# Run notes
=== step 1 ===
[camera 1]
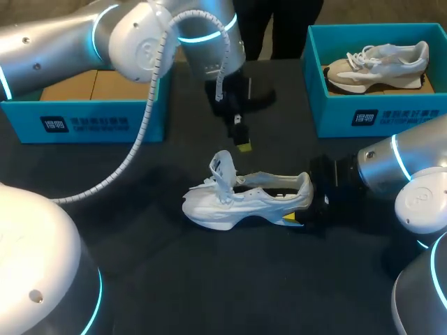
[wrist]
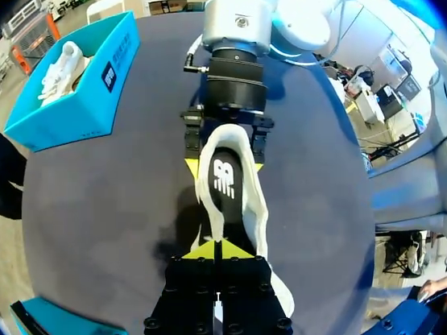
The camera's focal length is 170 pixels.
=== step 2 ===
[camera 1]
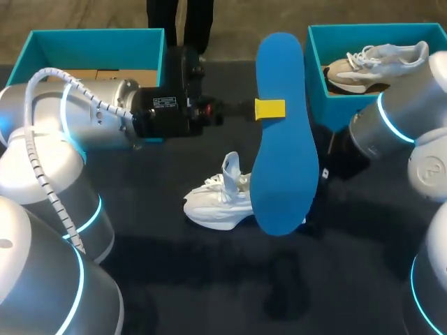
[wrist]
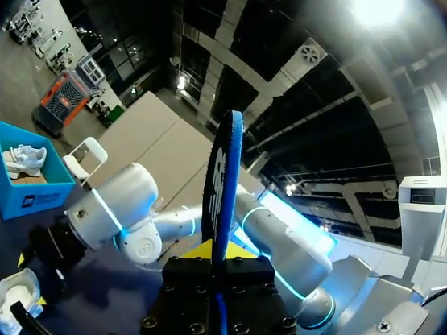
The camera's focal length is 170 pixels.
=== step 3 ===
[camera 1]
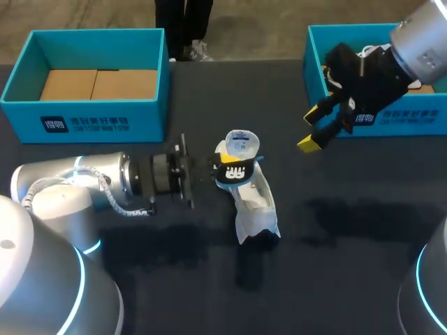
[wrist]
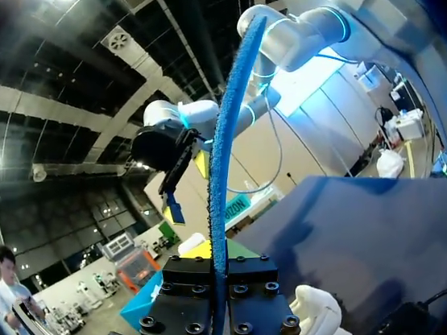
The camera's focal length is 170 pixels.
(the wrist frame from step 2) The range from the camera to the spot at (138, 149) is 2124 mm.
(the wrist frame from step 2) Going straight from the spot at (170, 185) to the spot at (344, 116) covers 4445 mm.
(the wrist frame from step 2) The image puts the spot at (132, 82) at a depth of 6462 mm.
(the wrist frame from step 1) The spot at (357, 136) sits 1466 mm from the camera.
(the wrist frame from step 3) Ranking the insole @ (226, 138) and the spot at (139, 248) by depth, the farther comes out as the spot at (139, 248).
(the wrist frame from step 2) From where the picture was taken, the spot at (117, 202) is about 251 mm away.
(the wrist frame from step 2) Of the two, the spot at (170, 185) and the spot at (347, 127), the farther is the spot at (347, 127).
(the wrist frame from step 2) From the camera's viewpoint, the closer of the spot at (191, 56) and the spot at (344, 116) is the spot at (344, 116).
